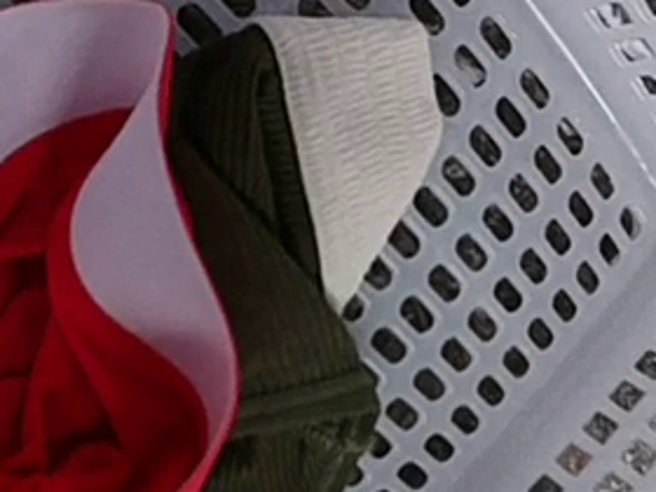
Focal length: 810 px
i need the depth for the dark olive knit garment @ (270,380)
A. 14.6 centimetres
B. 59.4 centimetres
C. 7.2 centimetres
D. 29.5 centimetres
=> A. 14.6 centimetres
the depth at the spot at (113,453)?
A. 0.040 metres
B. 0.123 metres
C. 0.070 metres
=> B. 0.123 metres
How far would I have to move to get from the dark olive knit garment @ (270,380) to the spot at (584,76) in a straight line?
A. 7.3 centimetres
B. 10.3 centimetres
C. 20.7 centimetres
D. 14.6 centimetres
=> B. 10.3 centimetres
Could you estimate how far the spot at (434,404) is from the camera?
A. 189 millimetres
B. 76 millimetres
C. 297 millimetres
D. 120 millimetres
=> A. 189 millimetres
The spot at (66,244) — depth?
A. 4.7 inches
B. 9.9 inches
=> A. 4.7 inches
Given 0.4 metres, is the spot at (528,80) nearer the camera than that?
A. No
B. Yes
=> B. Yes
